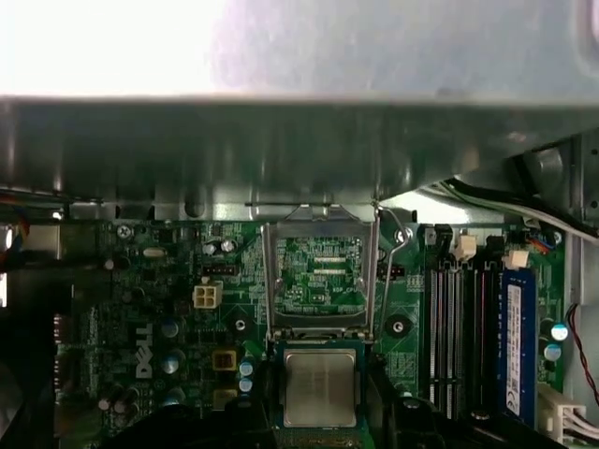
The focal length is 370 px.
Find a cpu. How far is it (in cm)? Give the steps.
Position in the image: (319, 389)
Opposite edges: (320, 350), (320, 427)
Size in pixels = 427 - 350 = 77 px
True size ~ 3.2 cm
Depth = focal length * true size / size in pixels = 370 * 3.2 / 77 = 15.4 cm
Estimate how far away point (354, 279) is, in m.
0.176
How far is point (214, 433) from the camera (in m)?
0.091
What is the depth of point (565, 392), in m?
0.180
